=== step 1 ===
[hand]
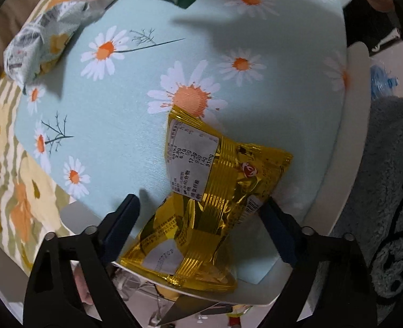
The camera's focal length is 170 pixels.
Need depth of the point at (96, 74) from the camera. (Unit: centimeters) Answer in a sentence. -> Seen from the camera, the point at (96, 74) lies at a depth of 10.9 centimetres.
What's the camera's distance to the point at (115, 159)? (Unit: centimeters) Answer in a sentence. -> Measured from the camera, the point at (115, 159) is 11.7 centimetres away.
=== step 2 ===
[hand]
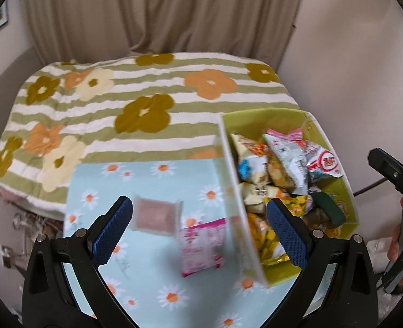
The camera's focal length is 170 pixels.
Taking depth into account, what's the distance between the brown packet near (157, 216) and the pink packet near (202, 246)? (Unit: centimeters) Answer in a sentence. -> Measured in 3D, the distance from the brown packet near (157, 216) to the pink packet near (202, 246) is 10.1 centimetres.
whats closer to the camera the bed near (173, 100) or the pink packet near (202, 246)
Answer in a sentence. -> Checking the bed near (173, 100) against the pink packet near (202, 246), the one with less depth is the pink packet.
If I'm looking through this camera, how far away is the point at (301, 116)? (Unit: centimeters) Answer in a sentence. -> The image puts the point at (301, 116) at a depth of 34.6 centimetres.
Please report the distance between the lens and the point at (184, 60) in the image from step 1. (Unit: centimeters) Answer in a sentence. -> Looking through the camera, the point at (184, 60) in the image from step 1 is about 10.6 centimetres away.
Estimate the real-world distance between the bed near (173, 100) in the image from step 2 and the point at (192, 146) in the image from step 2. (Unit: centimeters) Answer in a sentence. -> As the crow flies, the bed near (173, 100) in the image from step 2 to the point at (192, 146) in the image from step 2 is 28.0 centimetres.
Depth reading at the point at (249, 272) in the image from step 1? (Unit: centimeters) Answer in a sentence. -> From where the picture was taken, the point at (249, 272) in the image from step 1 is about 12.5 centimetres away.
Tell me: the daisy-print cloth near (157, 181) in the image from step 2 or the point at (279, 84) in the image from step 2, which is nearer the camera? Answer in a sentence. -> Between the daisy-print cloth near (157, 181) in the image from step 2 and the point at (279, 84) in the image from step 2, the lens is nearest to the daisy-print cloth near (157, 181) in the image from step 2.
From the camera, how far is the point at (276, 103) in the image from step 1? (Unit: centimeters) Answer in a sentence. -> The camera is separated from the point at (276, 103) in the image from step 1 by 10.7 centimetres.
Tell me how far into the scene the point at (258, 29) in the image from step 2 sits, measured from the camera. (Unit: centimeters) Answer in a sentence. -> Seen from the camera, the point at (258, 29) in the image from step 2 lies at a depth of 92.3 centimetres.
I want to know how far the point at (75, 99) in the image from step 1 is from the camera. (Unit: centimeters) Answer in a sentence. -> The camera sees the point at (75, 99) in the image from step 1 at a depth of 11.3 centimetres.
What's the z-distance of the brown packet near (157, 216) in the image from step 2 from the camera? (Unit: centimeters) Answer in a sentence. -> The distance from the camera to the brown packet near (157, 216) in the image from step 2 is 29.3 centimetres.
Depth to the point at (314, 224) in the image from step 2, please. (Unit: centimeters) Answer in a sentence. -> Measured from the camera, the point at (314, 224) in the image from step 2 is 27.3 centimetres away.
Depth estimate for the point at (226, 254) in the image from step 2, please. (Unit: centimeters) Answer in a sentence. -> Relative to the camera, the point at (226, 254) in the image from step 2 sits at a depth of 29.7 centimetres.
